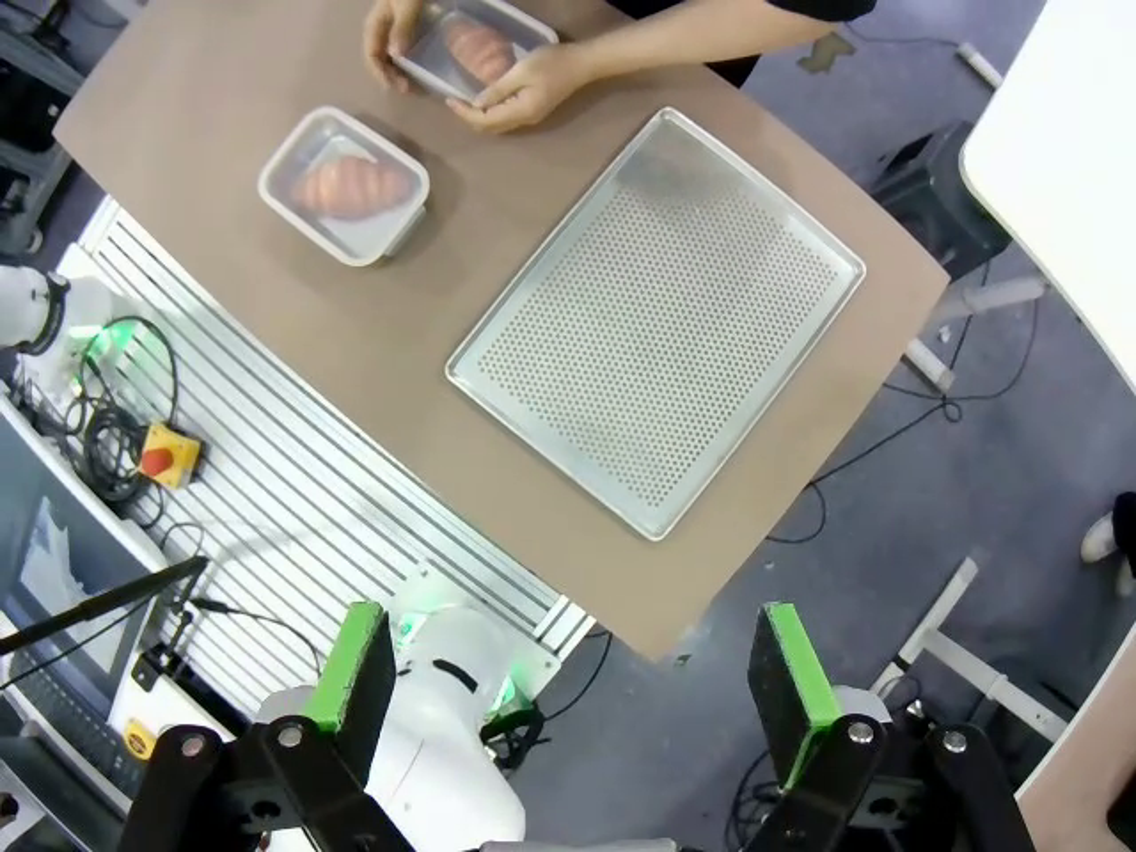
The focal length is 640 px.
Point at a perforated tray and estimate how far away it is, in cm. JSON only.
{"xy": [657, 318], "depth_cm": 69.5}
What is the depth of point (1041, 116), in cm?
66.9
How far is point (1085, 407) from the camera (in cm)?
155.8
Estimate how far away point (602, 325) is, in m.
0.696
